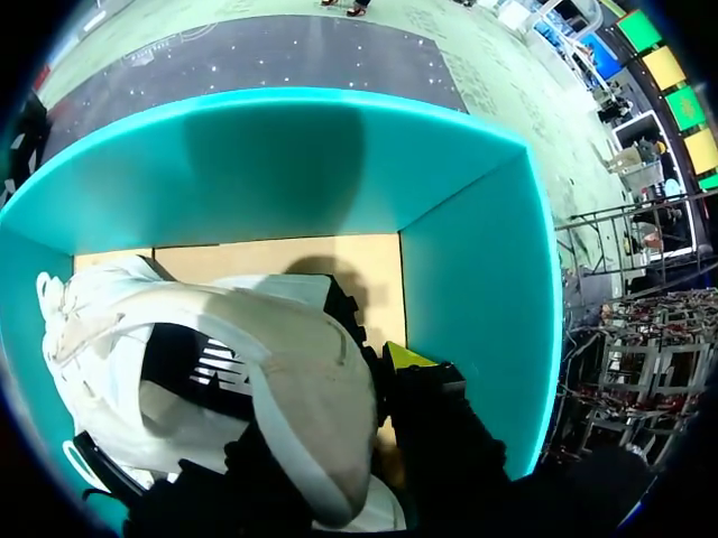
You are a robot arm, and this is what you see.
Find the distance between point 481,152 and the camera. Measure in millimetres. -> 77 mm
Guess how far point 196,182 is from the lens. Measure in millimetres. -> 74 mm
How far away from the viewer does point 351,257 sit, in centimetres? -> 18.3 cm
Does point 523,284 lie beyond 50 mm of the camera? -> Yes
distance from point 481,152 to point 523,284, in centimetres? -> 5.4 cm
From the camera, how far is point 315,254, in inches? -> 6.9 in
